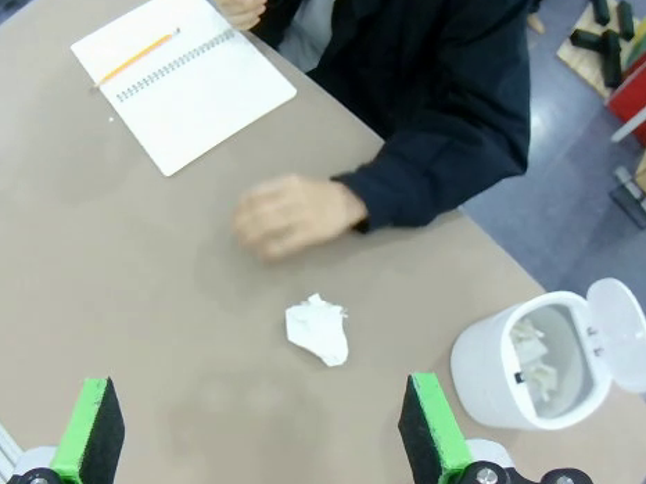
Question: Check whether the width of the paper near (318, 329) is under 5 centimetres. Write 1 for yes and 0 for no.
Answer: 0

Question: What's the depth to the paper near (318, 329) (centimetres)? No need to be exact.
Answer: That's 57 centimetres.

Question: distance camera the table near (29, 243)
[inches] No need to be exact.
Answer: 22 inches or so.

